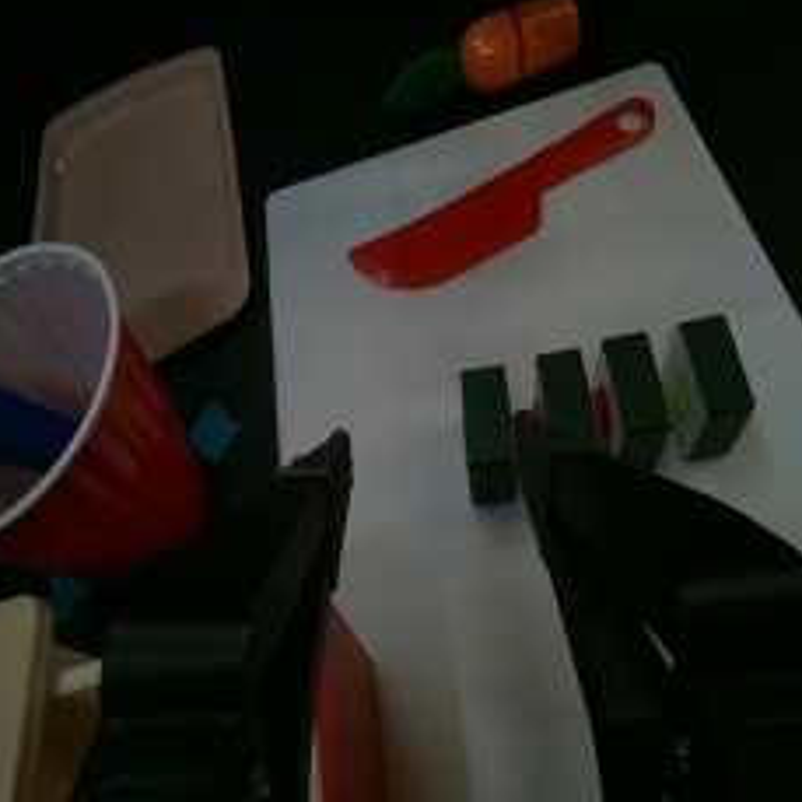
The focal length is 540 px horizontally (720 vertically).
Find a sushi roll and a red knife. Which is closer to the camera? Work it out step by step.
Sushi roll: at (607, 408), depth ≈ 21.6 cm
Red knife: at (488, 208), depth ≈ 29.5 cm
Compare the depths: 21.6 < 29.5
Closer to the camera: sushi roll
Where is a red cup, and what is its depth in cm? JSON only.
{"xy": [61, 397], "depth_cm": 23.9}
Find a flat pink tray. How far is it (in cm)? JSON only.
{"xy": [131, 187], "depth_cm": 35.2}
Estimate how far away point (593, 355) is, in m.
0.253
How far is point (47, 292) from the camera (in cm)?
21.4
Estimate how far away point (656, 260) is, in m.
0.267
